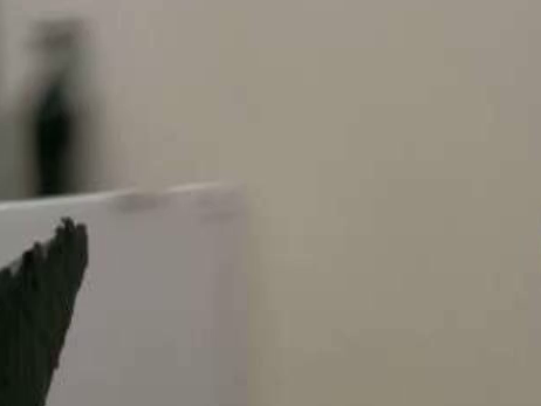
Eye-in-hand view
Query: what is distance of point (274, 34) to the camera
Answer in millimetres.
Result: 801 millimetres
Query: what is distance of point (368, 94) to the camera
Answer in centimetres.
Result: 69.9 centimetres
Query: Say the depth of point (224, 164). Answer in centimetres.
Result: 90.6 centimetres
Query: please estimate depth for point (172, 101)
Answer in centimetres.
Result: 99.0 centimetres
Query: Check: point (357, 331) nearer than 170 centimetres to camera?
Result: Yes
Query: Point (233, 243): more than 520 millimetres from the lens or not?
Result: Yes
